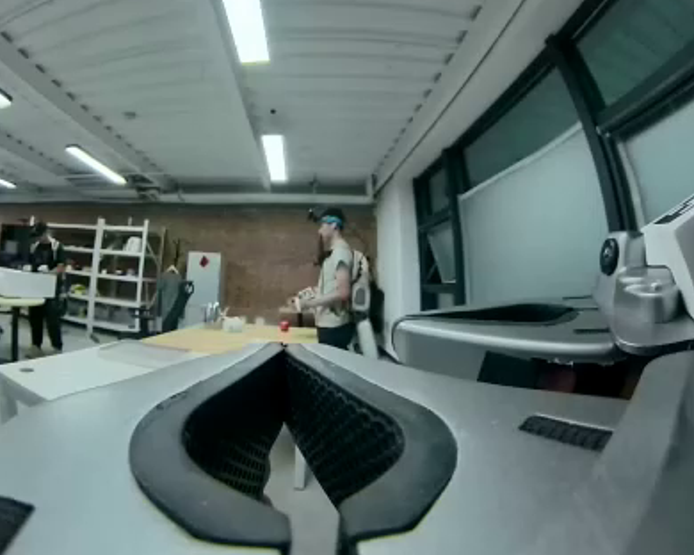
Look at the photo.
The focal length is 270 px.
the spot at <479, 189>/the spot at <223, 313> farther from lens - The spot at <479, 189>.
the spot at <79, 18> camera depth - 2.2 feet.
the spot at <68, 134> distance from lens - 6.4 feet.
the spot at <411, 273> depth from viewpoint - 12.1 feet.
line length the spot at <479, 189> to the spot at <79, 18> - 12.2 feet.
